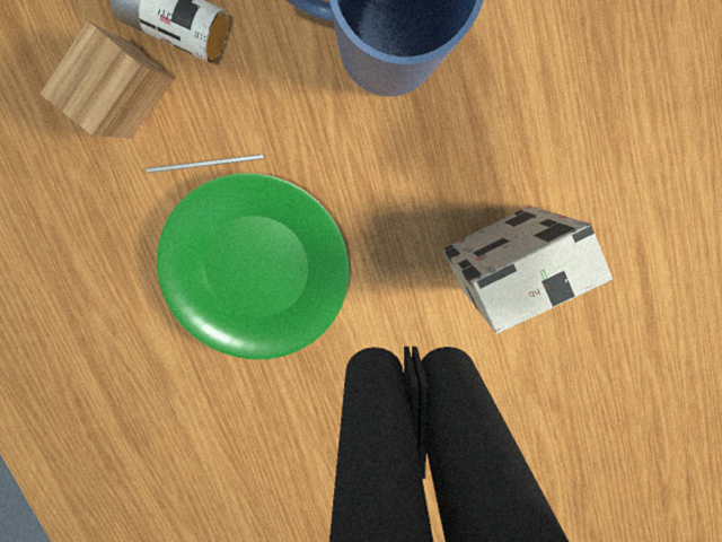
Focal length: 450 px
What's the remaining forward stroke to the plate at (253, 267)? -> Around 0.232 m to go.
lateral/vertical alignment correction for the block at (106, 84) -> Correction is 0.163 m to the left and 0.096 m up.
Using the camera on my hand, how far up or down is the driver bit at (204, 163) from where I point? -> Around 0.050 m up, I think.
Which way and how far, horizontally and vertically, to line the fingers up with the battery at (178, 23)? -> 0.124 m to the left and 0.133 m up in the gripper's frame.
